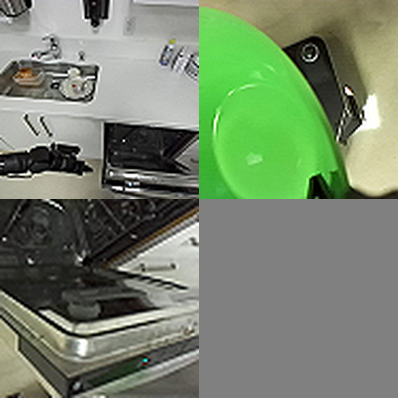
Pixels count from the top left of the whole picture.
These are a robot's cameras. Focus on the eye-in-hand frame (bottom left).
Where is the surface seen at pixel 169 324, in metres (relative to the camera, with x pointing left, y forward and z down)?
(-0.131, 0.485, 0.050)

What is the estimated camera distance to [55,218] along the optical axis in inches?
44.79

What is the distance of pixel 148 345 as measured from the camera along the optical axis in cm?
44.1

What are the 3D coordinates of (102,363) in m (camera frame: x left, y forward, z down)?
(-0.003, 0.356, 0.097)

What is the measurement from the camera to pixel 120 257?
39.76 inches

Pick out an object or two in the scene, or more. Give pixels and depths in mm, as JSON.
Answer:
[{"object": "dishwasher door", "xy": [122, 329], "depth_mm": 405}]

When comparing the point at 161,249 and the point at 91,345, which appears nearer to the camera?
the point at 91,345

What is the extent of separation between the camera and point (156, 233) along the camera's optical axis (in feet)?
2.948

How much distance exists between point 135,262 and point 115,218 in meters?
0.202

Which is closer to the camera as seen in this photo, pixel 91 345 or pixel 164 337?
pixel 91 345

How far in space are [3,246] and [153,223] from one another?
0.582 meters

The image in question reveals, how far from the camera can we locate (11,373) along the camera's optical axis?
960 millimetres

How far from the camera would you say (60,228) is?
1141 millimetres

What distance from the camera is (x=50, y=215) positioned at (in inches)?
44.29

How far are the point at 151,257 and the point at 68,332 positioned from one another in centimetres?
75.7

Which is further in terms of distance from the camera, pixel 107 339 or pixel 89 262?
pixel 89 262

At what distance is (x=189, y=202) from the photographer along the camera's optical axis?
0.818m

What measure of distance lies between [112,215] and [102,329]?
28.32 inches
